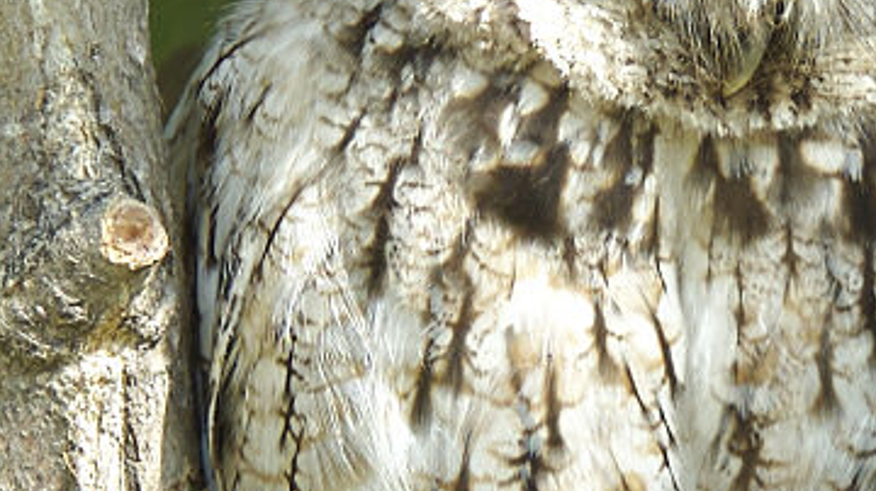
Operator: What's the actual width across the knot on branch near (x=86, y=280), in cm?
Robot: 1.8
